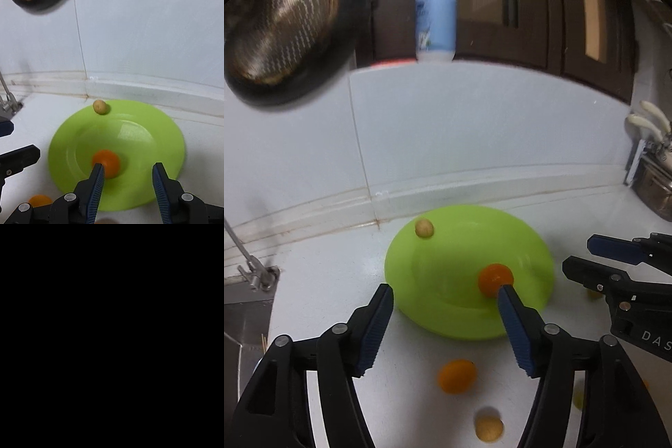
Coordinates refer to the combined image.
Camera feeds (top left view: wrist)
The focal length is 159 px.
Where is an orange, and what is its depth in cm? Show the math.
Location: (108, 161)
Edges: (95, 152), (119, 173)
Size in pixels = √((119 - 95)² + (173 - 152)²) = 32 px
Actual size ≈ 4.2 cm
Distance from the camera = focal length · actual size / size in pixels = 159 · 4.2 / 32 = 20.9 cm
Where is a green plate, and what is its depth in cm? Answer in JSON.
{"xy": [152, 132], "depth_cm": 27.1}
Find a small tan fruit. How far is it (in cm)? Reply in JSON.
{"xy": [100, 106], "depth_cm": 30.4}
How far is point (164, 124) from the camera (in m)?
0.272
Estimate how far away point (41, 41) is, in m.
0.315
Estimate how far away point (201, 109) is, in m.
0.310
